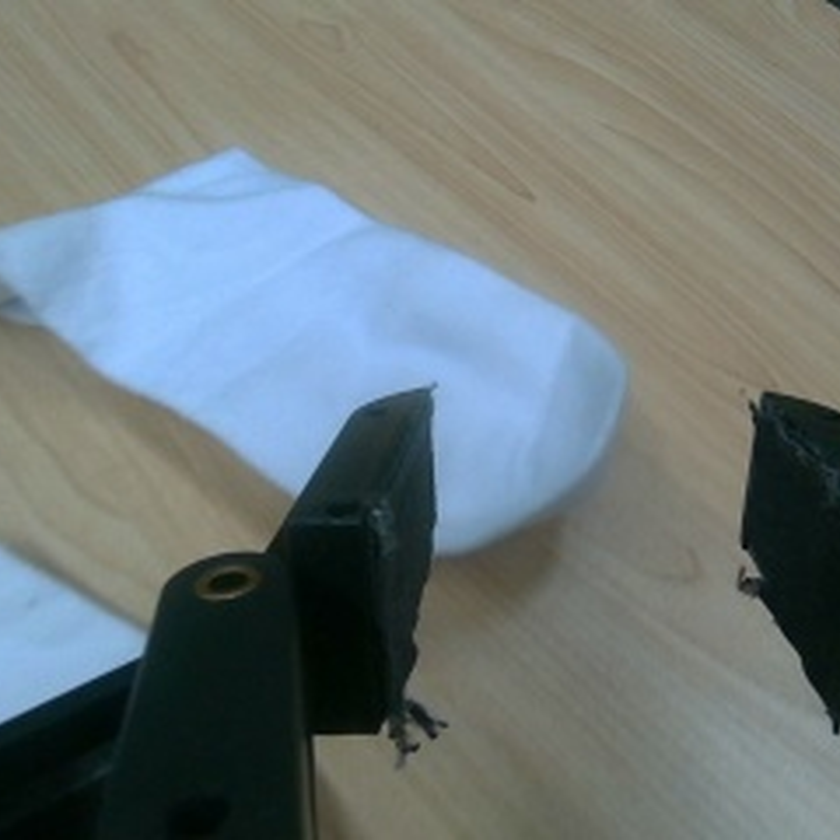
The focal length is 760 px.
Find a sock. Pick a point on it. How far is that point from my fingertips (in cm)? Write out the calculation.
Where the fingertips would meet: pixel (577, 463), depth ~ 11.2 cm
Sock: pixel (257, 306), depth ~ 20.0 cm
Forward = object depth - fingertip depth = 20.0 - 11.2 = 8.8 cm
Right of the fingertips ~ -7.7 cm
Down from the fingertips ~ -3.6 cm
Straight-line distance = sqrt(forward**2 + right**2 + down**2) = sqrt(8.8**2 + (-7.7)**2 + (-3.6)**2) = 12.2 cm
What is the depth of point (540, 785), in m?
0.17
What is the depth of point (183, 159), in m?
0.23
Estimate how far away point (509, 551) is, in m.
0.19
